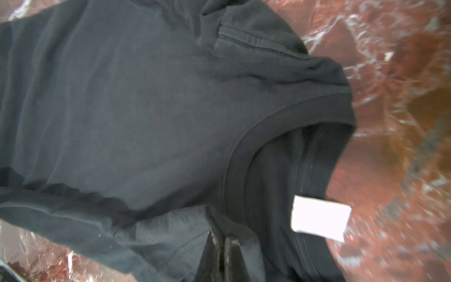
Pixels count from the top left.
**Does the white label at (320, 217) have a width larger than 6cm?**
no

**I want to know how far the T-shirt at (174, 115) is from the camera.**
18.2cm

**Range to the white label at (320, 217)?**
14.6cm

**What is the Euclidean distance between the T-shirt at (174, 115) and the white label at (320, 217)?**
17.7cm

